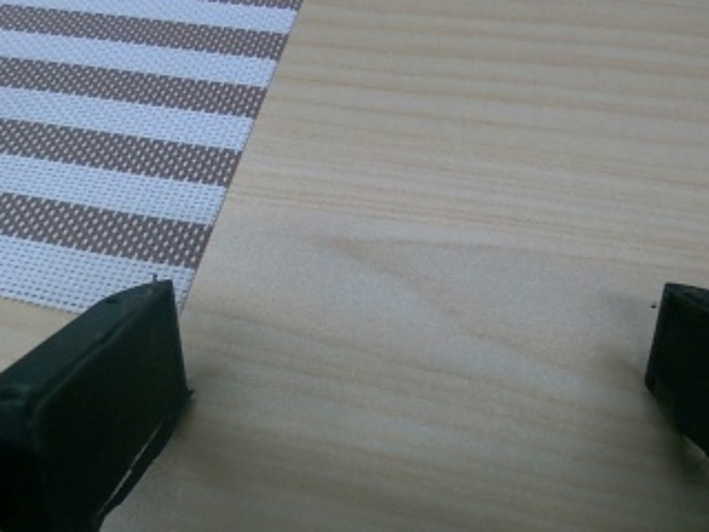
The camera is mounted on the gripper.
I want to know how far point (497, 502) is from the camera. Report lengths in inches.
Approximately 3.4 in
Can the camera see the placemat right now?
Yep
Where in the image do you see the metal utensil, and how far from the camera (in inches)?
I'd need a view that shows the metal utensil, and this one doesn't.
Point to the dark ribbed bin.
I can't answer that: there isn't a dark ribbed bin in the photo.
